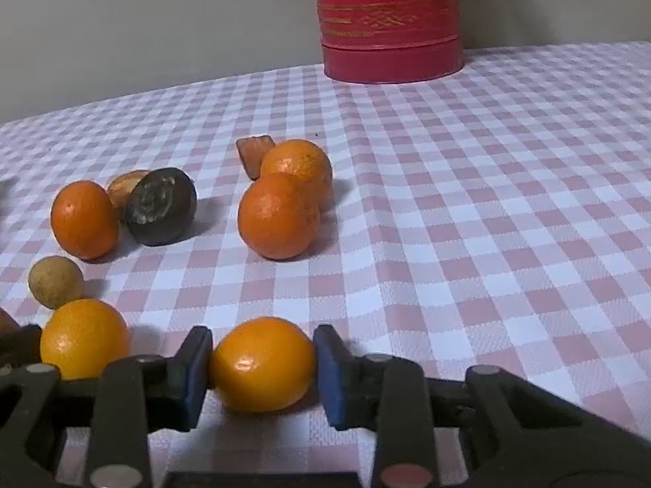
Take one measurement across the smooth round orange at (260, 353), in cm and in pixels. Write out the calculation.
Real span: about 2.7 cm
Edge pixels: (257, 317), (267, 412)
Span in pixels = sqrt((267 - 257)^2 + (412 - 317)^2) = 96 px
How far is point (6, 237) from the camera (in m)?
0.296
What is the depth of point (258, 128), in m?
0.385
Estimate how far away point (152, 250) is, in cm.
24.9
